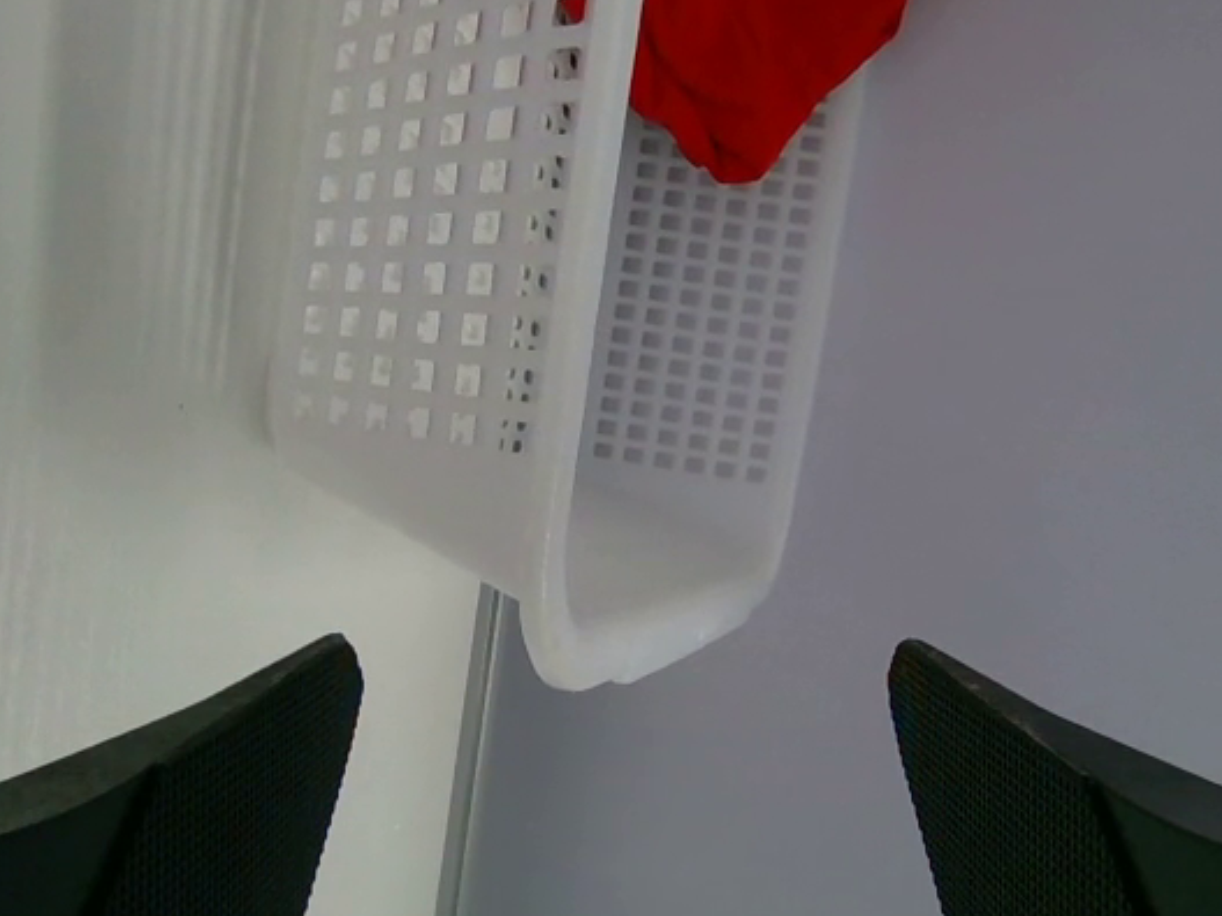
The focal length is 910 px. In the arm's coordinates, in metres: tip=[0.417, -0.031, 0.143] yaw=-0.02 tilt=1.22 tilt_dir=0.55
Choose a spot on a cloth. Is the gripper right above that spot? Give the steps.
Cloth: pixel (736, 61)
Where the gripper would land: (83, 542)
Error right in the image ~ 0.250 m
Error up in the image ~ 0.126 m
Image right, in the arm's axes = (cos(yaw), sin(yaw)) = (cos(-0.02), sin(-0.02)) = (1.000, -0.020)
Image up, in the arm's axes = (-sin(yaw), cos(yaw)) = (0.020, 1.000)
Move = error right * image right + error up * image up = 0.250 * (1.000, -0.020) + 0.126 * (0.020, 1.000) = (0.253, 0.121) m
New position = tip + move = (0.417, -0.031) + (0.253, 0.121) = (0.670, 0.090) m
Length of the move = sqrt(0.253**2 + 0.121**2) = 0.280 m
Lined up (within 0.02 m)? 0.280 >= 0.02, so no
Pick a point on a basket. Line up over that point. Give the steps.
Basket: pixel (550, 344)
Where the gripper would land: (83, 542)
Error right in the image ~ 0.027 m
Error up in the image ~ 0.046 m
Image right, in the arm's axes = (cos(yaw), sin(yaw)) = (cos(-0.02), sin(-0.02)) = (1.000, -0.020)
Image up, in the arm's axes = (-sin(yaw), cos(yaw)) = (0.020, 1.000)
Move = error right * image right + error up * image up = 0.027 * (1.000, -0.020) + 0.046 * (0.020, 1.000) = (0.028, 0.045) m
New position = tip + move = (0.417, -0.031) + (0.028, 0.045) = (0.445, 0.014) m
Length of the move = sqrt(0.028**2 + 0.045**2) = 0.053 m
Lined up already (within 0.02 m)? 0.053 >= 0.02, so no
